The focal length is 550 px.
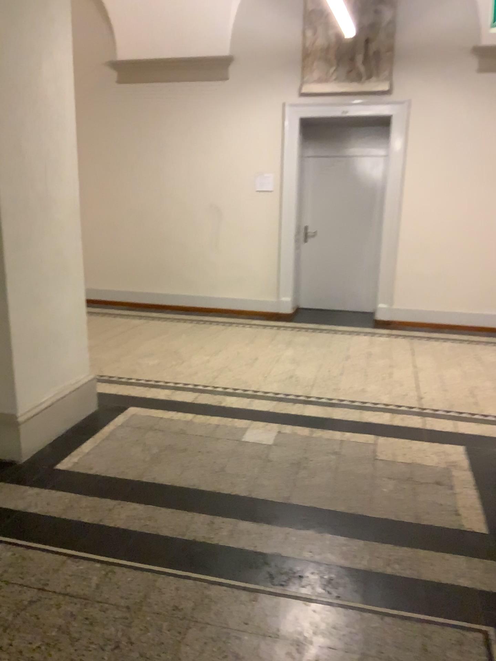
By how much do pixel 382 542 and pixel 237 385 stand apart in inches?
83.6

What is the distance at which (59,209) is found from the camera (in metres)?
3.29

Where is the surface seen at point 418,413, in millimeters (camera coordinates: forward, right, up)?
(3801, 1178, -618)

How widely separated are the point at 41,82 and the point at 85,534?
7.71ft

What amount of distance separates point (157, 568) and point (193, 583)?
0.57ft

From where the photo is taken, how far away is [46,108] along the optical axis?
10.1ft

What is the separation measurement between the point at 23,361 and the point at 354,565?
2.00 metres

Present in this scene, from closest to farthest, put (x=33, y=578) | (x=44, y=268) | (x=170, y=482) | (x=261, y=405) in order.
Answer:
(x=33, y=578) → (x=170, y=482) → (x=44, y=268) → (x=261, y=405)

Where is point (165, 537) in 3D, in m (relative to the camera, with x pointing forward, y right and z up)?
(2.41, -0.35, -0.93)

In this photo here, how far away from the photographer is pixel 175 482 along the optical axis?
2857 mm

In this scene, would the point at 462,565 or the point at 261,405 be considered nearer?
the point at 462,565

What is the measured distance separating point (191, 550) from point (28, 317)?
5.15ft

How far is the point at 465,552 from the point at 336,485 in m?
0.71

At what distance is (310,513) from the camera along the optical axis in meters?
2.59

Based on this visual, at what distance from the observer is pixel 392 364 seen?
190 inches

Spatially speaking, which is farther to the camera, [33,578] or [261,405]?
[261,405]

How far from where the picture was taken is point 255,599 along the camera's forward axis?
6.71 ft

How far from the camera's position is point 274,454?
10.5ft

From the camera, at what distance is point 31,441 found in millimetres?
3135

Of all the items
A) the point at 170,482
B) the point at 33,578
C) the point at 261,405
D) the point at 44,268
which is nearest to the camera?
the point at 33,578

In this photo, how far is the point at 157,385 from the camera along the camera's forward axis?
4305 millimetres

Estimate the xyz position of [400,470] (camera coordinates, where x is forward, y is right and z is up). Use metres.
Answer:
(3.02, 0.84, -0.80)

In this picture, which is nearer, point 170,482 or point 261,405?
point 170,482
